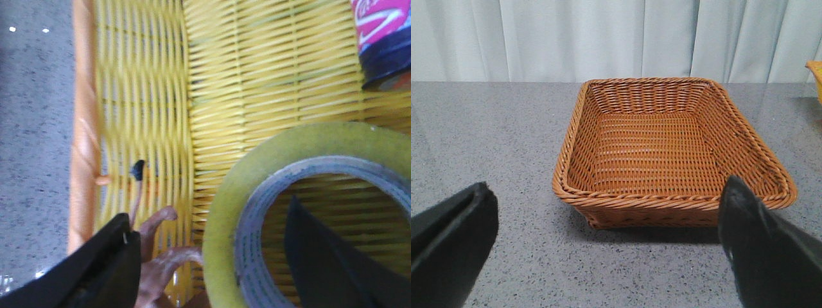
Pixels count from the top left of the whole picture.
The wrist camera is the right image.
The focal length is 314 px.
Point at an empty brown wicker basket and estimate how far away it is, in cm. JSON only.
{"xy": [668, 199], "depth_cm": 29.2}
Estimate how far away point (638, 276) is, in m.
0.296
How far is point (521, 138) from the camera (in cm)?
52.4
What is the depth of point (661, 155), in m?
0.458
